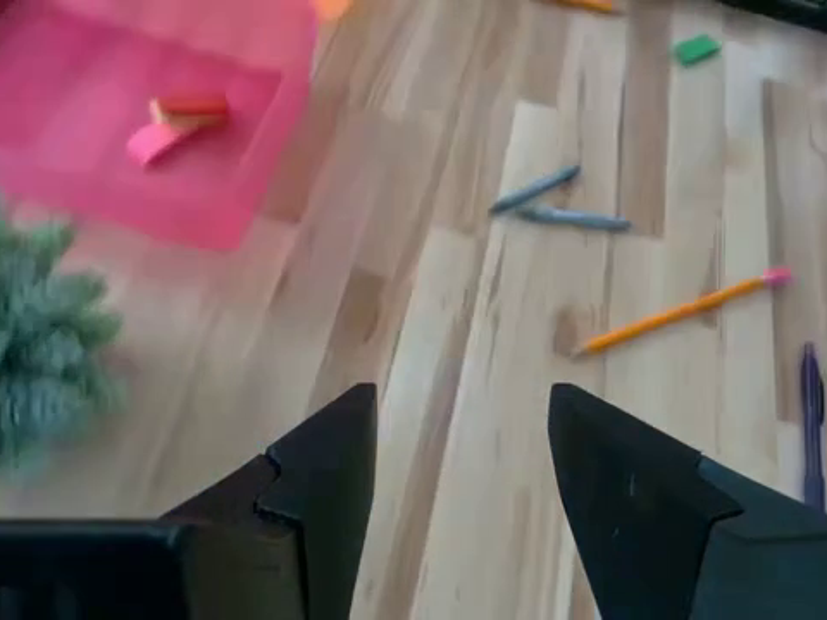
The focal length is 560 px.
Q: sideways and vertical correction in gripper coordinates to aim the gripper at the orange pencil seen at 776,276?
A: Right by 25.7 centimetres, down by 6.0 centimetres.
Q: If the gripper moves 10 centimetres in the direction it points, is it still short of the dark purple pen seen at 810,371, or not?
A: Yep.
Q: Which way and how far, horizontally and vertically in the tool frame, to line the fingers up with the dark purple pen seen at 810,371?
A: Right by 26.8 centimetres, down by 11.8 centimetres.
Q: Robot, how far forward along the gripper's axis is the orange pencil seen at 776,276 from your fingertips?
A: 30.9 centimetres.
